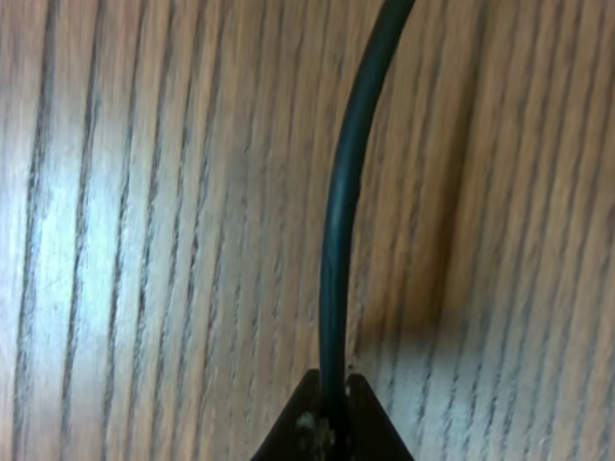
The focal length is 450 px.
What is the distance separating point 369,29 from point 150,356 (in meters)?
0.094

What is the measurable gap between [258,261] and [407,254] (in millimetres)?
35

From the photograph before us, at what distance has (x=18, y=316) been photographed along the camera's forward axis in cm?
11.5

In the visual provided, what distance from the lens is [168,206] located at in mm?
107

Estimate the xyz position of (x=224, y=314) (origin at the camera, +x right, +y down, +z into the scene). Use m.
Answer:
(-0.020, 0.021, 0.110)

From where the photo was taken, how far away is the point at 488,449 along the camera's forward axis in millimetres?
111

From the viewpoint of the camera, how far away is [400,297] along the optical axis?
0.106 metres

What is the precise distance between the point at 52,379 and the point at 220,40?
94mm

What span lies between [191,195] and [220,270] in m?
0.019

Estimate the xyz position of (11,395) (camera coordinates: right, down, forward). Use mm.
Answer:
(-76, 43, 119)

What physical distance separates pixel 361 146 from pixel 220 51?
0.124 feet

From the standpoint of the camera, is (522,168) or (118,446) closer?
(522,168)

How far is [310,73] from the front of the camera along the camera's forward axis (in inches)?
3.92

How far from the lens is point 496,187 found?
0.327 feet

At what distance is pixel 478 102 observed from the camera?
0.097 m

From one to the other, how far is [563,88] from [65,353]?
0.443 ft

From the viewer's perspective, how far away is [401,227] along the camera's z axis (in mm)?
103

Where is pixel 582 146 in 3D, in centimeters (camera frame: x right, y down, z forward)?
(6.3, -1.9, 9.7)

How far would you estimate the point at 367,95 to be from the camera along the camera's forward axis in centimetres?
9.6
